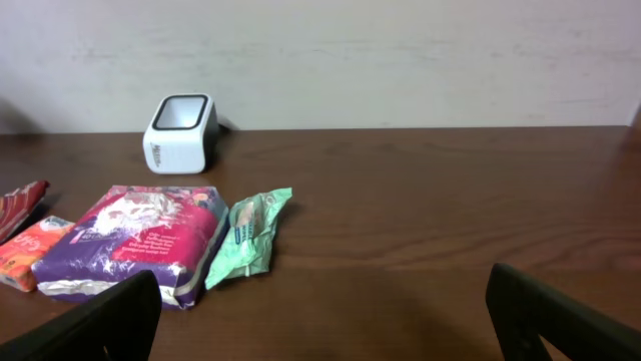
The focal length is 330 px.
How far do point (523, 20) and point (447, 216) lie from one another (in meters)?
0.356

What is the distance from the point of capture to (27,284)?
0.294 meters

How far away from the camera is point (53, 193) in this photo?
1.474 feet

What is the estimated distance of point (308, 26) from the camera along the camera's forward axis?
513 millimetres

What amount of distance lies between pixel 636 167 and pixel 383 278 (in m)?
0.435

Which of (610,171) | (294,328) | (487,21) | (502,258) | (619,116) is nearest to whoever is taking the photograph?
(294,328)

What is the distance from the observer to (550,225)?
0.361 meters

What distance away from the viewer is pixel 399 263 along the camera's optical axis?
31.9 cm

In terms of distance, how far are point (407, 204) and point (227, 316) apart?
0.241m

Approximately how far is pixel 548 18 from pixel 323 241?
0.495 m

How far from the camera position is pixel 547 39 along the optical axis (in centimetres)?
51.4

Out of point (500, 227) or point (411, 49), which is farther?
point (411, 49)

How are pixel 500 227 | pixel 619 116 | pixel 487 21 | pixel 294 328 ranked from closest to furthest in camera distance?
pixel 294 328, pixel 500 227, pixel 487 21, pixel 619 116

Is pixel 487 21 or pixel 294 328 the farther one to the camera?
pixel 487 21

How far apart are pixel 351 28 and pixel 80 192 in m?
0.466

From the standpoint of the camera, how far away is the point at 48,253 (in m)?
0.273

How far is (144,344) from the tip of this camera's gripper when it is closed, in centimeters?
4.9

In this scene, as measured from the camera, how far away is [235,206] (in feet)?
1.121

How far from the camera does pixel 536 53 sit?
526 millimetres

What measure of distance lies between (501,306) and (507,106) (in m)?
0.589

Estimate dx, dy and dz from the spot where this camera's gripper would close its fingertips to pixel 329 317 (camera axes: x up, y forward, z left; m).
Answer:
(-0.080, 0.176, -0.010)

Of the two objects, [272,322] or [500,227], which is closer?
[272,322]

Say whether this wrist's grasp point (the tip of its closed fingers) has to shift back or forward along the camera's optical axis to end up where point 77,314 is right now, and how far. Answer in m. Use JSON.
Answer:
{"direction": "back", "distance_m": 0.022}

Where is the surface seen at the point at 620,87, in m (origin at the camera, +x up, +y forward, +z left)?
(0.156, 0.551, -0.517)

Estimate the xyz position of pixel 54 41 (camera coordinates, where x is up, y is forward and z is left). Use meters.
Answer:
(0.230, 0.538, 0.440)

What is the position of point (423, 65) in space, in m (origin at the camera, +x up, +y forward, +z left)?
(0.189, 0.541, -0.176)

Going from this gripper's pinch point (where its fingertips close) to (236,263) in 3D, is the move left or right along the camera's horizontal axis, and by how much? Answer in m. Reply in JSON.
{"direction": "left", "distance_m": 0.070}
